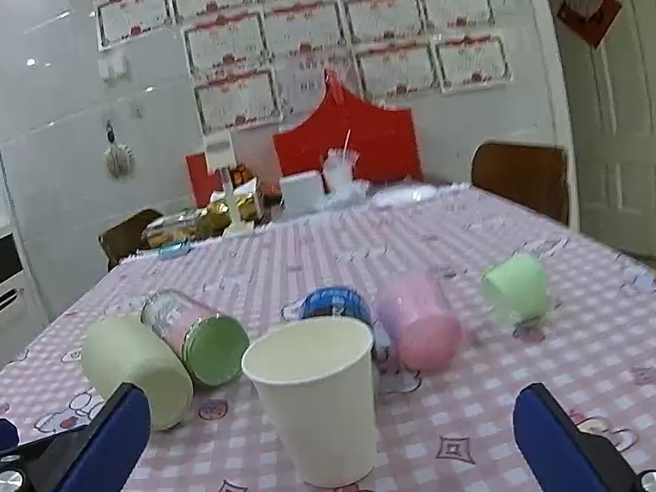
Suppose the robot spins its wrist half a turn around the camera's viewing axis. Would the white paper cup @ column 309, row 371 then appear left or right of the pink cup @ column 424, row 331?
right
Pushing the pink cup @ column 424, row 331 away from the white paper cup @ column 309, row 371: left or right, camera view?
right
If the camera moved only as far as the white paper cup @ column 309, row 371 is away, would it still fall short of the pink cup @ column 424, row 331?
yes
